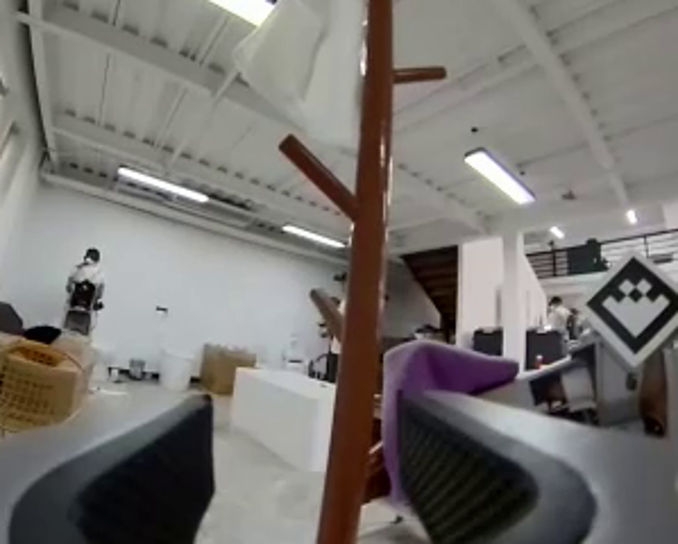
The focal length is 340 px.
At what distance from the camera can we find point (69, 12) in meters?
1.534

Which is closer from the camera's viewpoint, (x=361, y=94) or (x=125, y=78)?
(x=361, y=94)

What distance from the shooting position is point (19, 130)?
2.468 m

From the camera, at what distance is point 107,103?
263.9 cm

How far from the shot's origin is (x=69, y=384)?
6.566 ft

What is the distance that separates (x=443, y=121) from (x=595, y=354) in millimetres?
2906

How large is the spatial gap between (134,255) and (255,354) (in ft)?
7.389

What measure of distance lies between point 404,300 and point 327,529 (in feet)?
19.428

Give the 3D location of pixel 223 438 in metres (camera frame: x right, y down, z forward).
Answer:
(-0.978, 1.478, 2.765)

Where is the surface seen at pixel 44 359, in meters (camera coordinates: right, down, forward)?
(-2.182, 0.723, 2.027)

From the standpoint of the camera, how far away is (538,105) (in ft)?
7.614

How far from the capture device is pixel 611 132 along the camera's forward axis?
2.470 m

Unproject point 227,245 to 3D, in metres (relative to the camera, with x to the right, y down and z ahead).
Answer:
(-1.715, -0.388, 5.084)

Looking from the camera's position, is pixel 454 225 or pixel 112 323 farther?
pixel 454 225

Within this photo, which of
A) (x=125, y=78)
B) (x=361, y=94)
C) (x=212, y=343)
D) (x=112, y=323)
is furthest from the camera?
(x=212, y=343)

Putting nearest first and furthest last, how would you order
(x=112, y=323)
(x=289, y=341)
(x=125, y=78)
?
(x=125, y=78), (x=112, y=323), (x=289, y=341)

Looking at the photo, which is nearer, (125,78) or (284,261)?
(125,78)

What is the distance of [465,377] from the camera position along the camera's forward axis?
11.17 inches

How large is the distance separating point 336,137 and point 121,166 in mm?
4161

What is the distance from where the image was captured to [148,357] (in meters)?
4.324

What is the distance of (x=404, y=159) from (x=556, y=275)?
5719 millimetres

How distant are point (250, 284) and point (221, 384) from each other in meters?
1.590

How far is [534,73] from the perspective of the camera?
201.2cm
